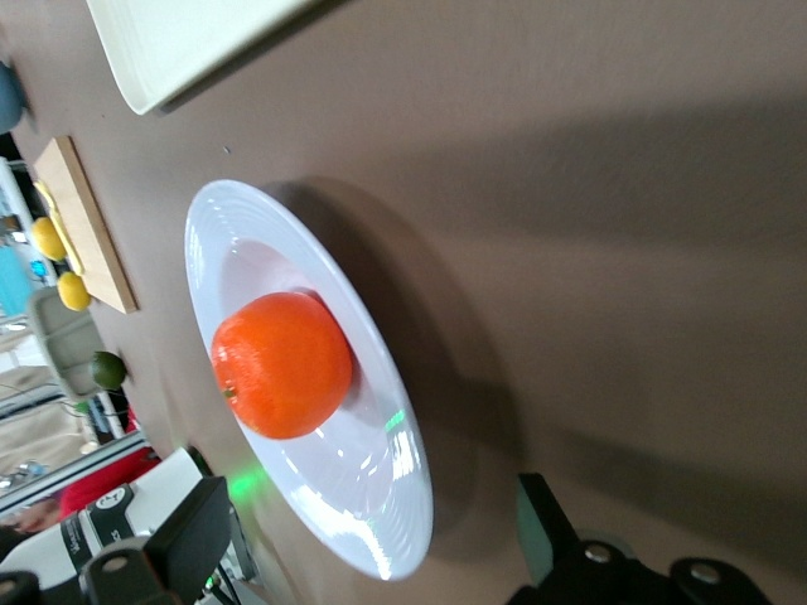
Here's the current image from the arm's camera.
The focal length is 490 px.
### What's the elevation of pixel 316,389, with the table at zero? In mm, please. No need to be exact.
Roughly 35 millimetres.

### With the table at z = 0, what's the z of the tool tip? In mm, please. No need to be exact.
Roughly 56 millimetres.

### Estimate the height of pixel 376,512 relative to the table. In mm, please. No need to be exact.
Roughly 27 millimetres.

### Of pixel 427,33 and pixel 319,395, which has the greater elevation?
Pixel 319,395.

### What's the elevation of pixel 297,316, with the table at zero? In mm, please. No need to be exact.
Roughly 29 millimetres.

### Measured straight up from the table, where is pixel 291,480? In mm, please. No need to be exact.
Roughly 32 millimetres.

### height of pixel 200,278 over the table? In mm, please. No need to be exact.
Roughly 35 millimetres.

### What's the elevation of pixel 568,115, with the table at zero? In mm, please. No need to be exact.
Roughly 0 millimetres.

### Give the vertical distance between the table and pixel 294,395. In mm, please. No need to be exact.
Roughly 45 millimetres.

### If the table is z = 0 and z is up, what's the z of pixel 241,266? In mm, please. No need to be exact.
Roughly 24 millimetres.

